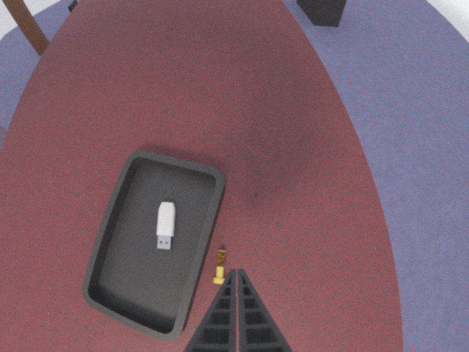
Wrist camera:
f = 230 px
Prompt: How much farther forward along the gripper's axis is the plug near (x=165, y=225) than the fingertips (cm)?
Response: 6.8 cm

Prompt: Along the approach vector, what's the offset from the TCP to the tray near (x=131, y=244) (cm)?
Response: 6.8 cm

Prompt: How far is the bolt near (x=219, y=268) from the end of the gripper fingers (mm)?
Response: 61 mm

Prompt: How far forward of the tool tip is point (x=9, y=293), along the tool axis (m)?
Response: 0.037 m

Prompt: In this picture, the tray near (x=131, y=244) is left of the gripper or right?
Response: Left

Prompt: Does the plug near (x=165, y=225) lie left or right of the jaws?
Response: Left

